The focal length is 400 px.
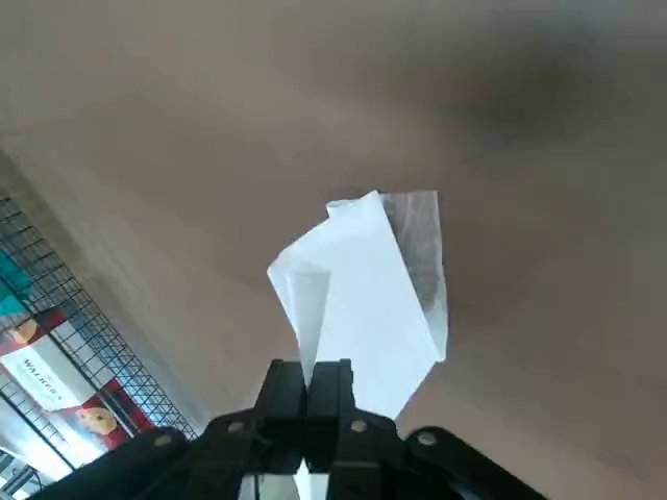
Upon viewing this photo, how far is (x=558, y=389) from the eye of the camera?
0.245m

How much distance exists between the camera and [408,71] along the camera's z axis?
0.188 m

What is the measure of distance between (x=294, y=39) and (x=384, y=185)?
0.086 m

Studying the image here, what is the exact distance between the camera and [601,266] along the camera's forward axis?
20.0 cm

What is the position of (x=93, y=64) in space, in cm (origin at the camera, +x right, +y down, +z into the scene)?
(-15.2, -11.9, 24.9)

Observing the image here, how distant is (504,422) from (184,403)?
0.311 meters

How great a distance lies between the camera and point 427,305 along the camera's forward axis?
0.797ft

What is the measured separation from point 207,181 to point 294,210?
63 mm

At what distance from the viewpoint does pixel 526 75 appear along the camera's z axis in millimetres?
172

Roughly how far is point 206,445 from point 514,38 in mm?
186

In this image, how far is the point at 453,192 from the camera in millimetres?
208

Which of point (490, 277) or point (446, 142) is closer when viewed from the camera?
point (446, 142)

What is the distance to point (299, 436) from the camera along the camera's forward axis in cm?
11.1

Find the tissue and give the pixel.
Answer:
(366, 292)

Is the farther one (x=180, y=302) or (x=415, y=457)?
(x=180, y=302)

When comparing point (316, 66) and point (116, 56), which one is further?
point (116, 56)

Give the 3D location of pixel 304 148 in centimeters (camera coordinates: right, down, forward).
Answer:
(-1.8, -5.9, 22.6)

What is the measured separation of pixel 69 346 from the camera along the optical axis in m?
0.384
